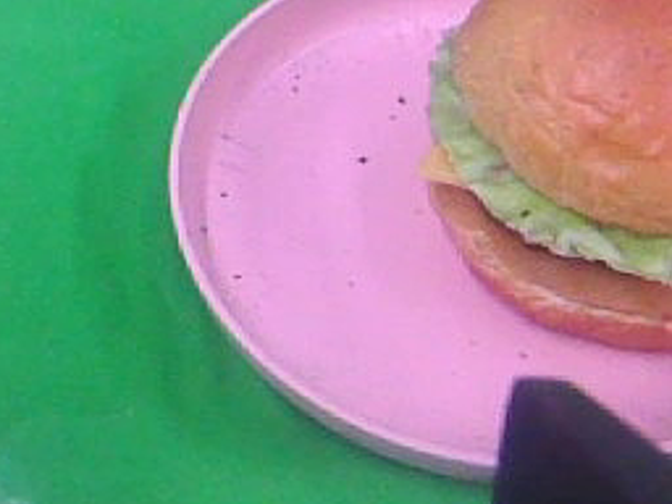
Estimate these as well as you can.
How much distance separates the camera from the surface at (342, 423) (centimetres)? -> Around 39.1cm
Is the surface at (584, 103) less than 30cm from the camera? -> No
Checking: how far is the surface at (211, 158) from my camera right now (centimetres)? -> Around 44.2cm
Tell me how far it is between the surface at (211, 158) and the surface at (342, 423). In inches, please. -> Around 4.1in
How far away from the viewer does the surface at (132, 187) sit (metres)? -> Around 0.453m
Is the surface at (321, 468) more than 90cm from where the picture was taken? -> No
